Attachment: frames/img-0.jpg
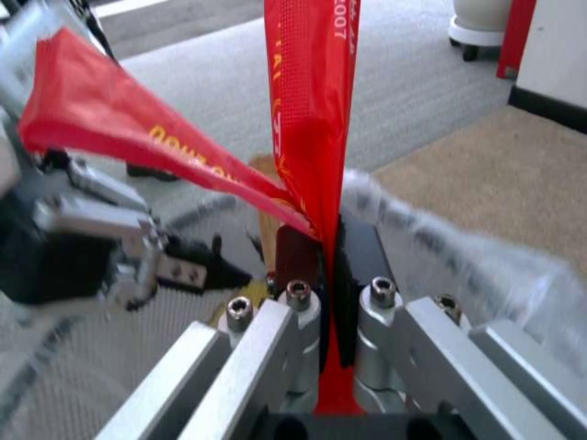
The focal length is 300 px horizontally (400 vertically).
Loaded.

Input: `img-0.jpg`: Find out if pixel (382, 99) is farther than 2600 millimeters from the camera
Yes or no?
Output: No
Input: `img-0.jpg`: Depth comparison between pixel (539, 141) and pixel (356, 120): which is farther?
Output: Pixel (356, 120)
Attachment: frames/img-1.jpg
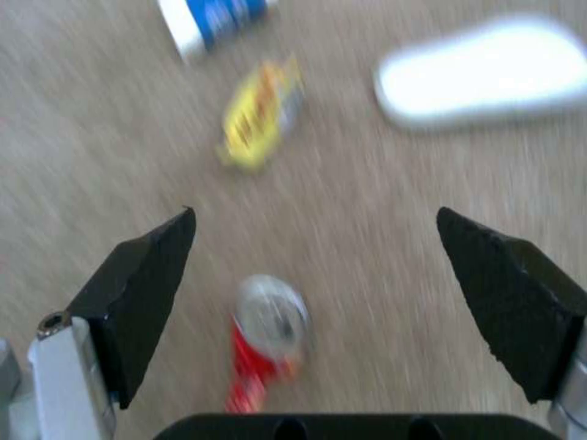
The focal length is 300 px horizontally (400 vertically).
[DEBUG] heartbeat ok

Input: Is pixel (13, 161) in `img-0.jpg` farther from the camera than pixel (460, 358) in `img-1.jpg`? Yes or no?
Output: No
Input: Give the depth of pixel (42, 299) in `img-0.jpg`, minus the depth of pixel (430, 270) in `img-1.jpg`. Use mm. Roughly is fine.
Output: -183 millimeters
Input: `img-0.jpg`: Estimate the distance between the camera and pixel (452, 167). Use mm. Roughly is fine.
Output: 842 millimeters
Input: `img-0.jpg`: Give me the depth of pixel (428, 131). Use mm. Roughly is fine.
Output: 993 millimeters
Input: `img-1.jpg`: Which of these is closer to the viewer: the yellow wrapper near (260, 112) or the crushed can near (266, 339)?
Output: The crushed can
